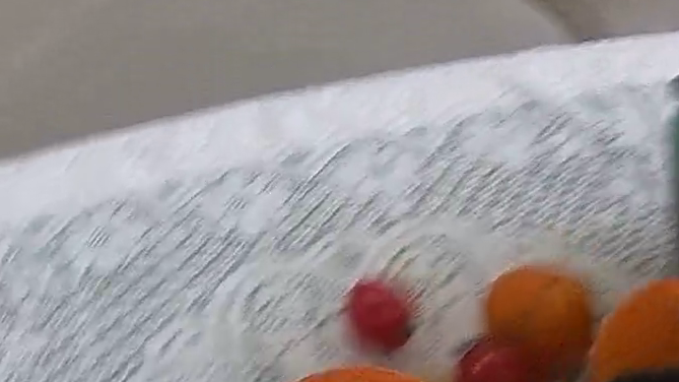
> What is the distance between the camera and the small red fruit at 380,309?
30.5 centimeters
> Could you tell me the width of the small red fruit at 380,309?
2.8 centimeters
